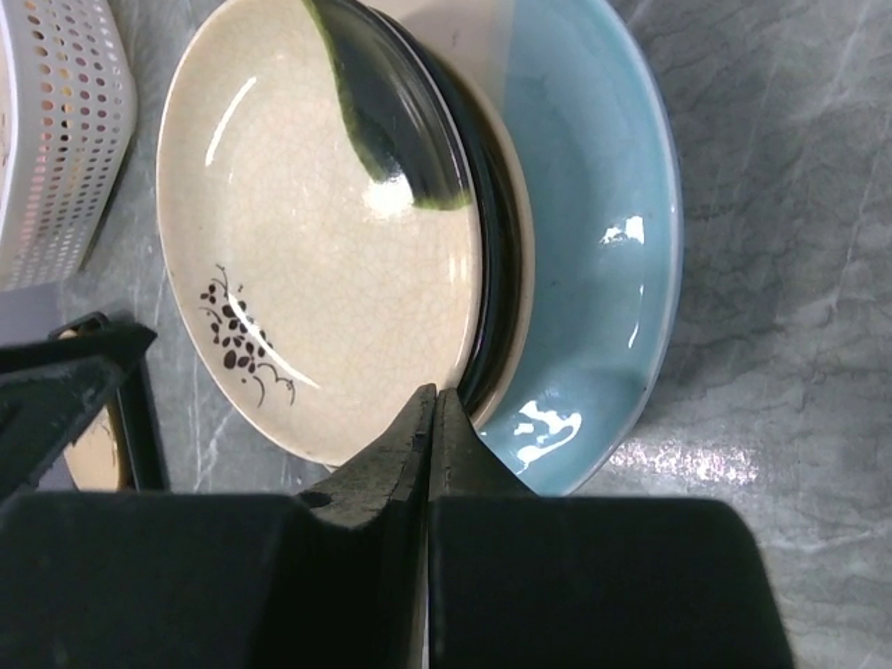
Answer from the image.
**Question:** Which direction and how far sideways to align the fingertips with the pale blue plate located at <583, 110> (centimetres)?
**Answer:** Right: 4.0 cm.

**Question:** find the forward offset of the pale blue plate located at <583, 110> from the fingertips along the approach axis
(in centimetres)
**Answer:** 6.2 cm.

**Question:** Should the TCP slide left or right to align with the cream plate located at <326, 275>?
**Answer:** Left.

**Question:** How far in front of the tool tip does the cream plate located at <326, 275> sit along the approach axis, ignoring sideways offset (centimetres)?
**Answer:** 5.5 cm.

